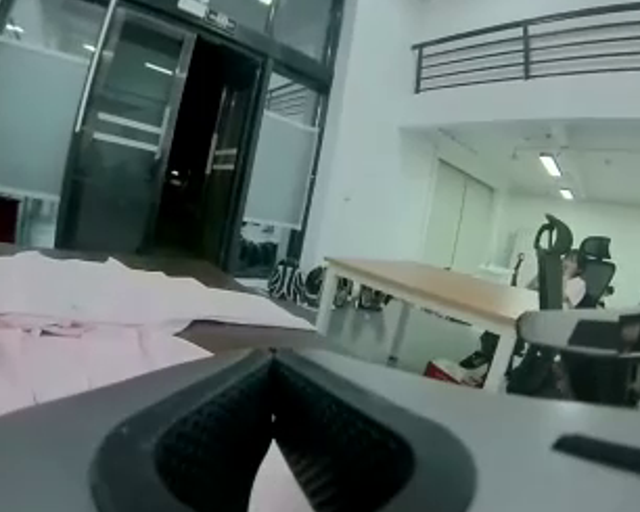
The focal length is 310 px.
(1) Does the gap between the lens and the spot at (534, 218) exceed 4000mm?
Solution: yep
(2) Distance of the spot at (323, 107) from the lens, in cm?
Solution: approx. 361cm
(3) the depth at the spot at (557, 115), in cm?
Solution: approx. 281cm
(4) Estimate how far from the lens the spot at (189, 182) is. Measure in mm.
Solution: approx. 3277mm
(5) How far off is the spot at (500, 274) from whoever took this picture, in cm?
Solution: approx. 638cm
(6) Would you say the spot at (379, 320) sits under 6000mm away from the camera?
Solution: yep
